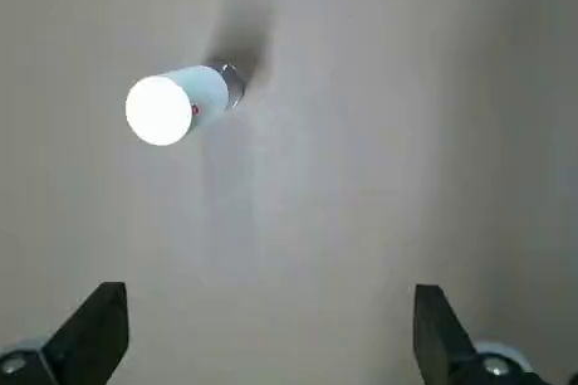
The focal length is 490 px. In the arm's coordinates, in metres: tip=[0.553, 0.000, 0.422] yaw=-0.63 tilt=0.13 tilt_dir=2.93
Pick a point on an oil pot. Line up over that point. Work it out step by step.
Oil pot: pixel (174, 102)
Going straight down, the gripper lands at: (341, 111)
Offset right in the picture ~ -0.132 m
Offset up in the picture ~ 0.030 m
Picture right, in the arm's axes = (cos(yaw), sin(yaw)) = (cos(-0.63), sin(-0.63)) = (0.808, -0.589)
Picture up, in the arm's axes = (-sin(yaw), cos(yaw)) = (0.589, 0.808)
Move = offset right * picture right + offset up * picture up = -0.132 * (0.808, -0.589) + 0.030 * (0.589, 0.808) = (-0.089, 0.102) m
Target = tip + move = (0.553, 0.000) + (-0.089, 0.102) = (0.464, 0.102) m
Length of the move = sqrt((-0.089)**2 + 0.102**2) = 0.135 m
Lined up before the move (within 0.02 m)? 0.135 >= 0.02, so no
